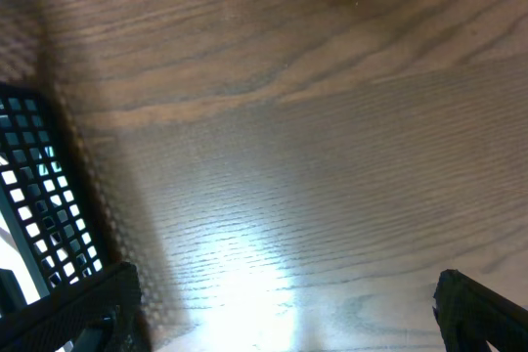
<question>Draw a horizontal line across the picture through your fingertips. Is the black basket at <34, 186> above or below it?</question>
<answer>above</answer>
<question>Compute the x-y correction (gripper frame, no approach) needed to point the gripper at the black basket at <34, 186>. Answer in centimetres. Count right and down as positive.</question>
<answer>[-17.3, 2.6]</answer>
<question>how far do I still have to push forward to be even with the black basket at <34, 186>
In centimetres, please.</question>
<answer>12.0</answer>
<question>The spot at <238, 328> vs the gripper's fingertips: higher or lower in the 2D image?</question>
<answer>lower</answer>
